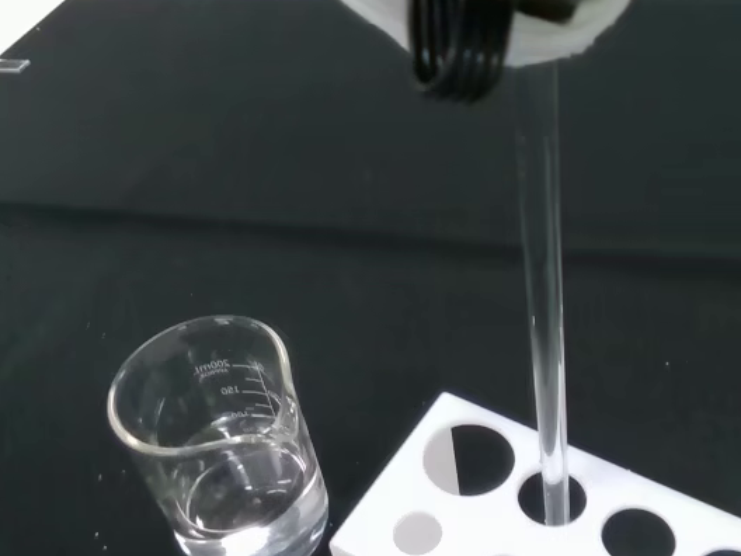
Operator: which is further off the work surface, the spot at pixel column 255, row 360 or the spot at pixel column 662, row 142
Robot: the spot at pixel column 255, row 360
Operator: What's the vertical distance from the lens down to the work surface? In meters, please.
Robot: approx. 0.330 metres
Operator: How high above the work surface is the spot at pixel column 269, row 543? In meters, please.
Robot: approx. 0.023 metres
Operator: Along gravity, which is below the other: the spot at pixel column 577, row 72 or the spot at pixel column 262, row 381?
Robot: the spot at pixel column 577, row 72
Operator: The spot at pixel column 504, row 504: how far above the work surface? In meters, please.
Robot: approx. 0.088 metres
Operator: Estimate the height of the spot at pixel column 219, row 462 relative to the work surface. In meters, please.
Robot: approx. 0.087 metres
